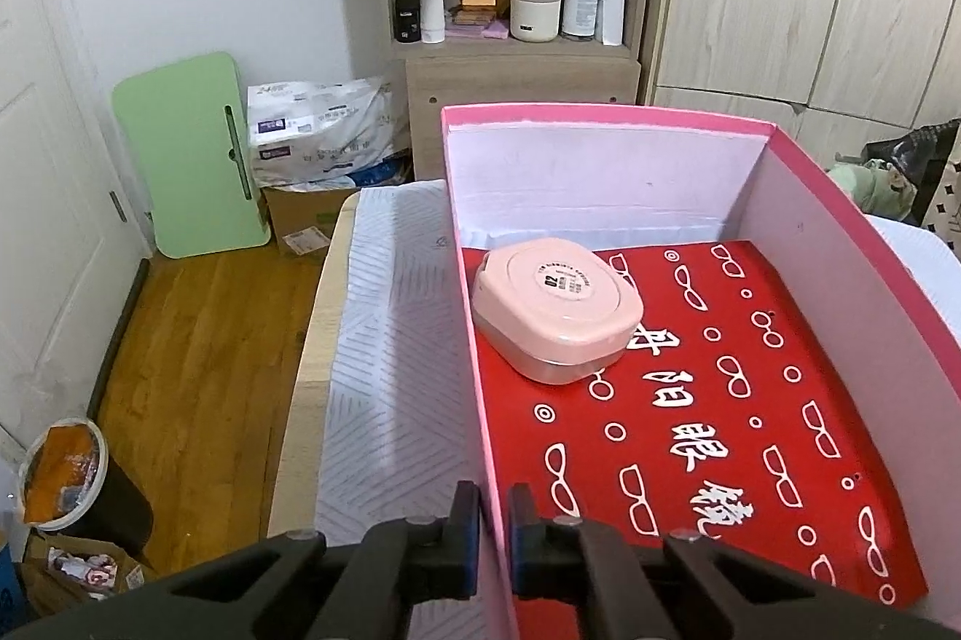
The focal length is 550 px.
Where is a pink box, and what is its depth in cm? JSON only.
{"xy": [842, 211], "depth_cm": 23.9}
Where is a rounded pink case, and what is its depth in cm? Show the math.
Pixel: (558, 309)
Endpoints: (482, 261), (618, 357)
Apparent span = sqrt((618 - 482)^2 + (357 - 261)^2) = 166 px
Actual span ≈ 8.0 cm
Depth = focal length * actual span / apparent span = 550 * 8.0 / 166 = 26.5 cm
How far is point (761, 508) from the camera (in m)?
0.21
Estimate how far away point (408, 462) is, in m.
0.26
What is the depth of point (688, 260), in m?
0.32
